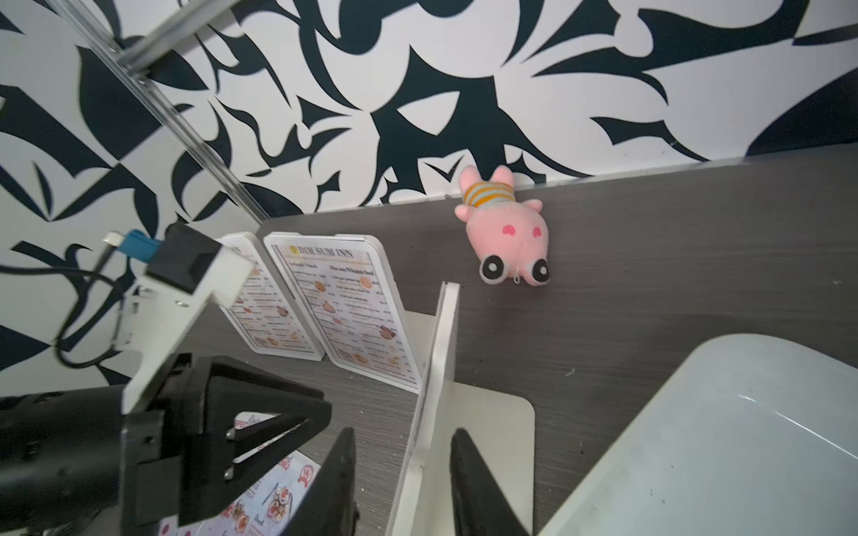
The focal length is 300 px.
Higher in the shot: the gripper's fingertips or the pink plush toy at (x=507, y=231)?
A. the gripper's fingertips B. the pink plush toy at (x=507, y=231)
B
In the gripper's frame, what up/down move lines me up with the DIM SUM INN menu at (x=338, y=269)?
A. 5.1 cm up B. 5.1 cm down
B
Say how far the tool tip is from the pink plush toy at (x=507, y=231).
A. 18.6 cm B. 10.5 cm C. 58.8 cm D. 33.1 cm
D
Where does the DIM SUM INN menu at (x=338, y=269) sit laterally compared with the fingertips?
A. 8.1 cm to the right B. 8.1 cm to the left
B
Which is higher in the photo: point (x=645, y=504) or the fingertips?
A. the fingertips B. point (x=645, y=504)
A
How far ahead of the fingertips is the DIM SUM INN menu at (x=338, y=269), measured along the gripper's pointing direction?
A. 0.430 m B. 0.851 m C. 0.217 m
C
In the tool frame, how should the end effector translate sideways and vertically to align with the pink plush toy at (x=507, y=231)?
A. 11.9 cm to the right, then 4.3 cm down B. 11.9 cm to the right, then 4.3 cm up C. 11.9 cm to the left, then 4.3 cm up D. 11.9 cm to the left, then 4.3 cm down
A
